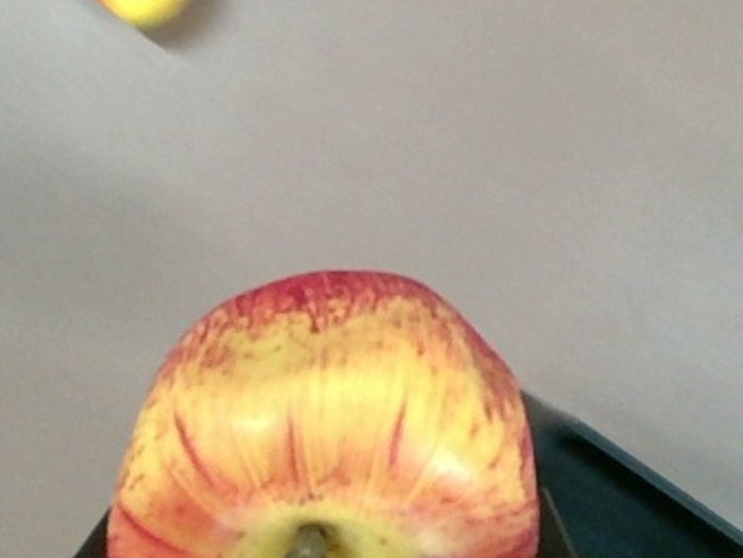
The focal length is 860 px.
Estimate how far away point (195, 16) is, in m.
0.39
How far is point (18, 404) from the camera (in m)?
0.39
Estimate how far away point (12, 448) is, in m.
0.39
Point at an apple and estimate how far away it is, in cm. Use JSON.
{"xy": [325, 514], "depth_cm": 11.9}
